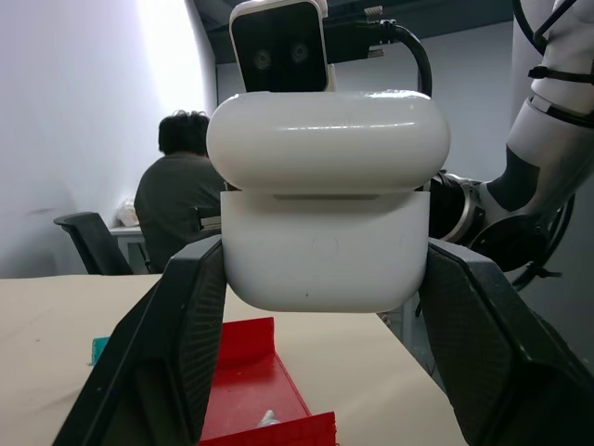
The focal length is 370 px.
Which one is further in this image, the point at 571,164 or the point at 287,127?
the point at 571,164

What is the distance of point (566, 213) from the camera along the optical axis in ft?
1.022

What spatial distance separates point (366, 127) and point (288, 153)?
16 millimetres

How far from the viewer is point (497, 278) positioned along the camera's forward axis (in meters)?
0.071

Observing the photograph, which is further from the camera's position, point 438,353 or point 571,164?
point 571,164

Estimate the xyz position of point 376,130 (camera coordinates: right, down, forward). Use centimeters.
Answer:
(1.6, -1.9, 7.2)

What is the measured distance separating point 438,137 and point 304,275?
0.042 meters

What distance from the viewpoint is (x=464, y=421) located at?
7.0cm

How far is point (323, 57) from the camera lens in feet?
0.552

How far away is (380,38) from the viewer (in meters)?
0.168

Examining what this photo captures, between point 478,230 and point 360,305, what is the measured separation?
0.254 meters

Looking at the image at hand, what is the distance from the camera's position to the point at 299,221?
87 millimetres

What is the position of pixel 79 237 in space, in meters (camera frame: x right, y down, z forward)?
(-0.508, 0.030, 0.853)

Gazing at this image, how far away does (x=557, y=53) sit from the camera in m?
0.248

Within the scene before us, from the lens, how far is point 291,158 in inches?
2.95

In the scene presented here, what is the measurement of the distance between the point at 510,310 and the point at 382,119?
1.67 inches

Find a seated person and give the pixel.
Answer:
[181,185]

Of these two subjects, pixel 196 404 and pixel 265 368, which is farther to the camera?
pixel 265 368
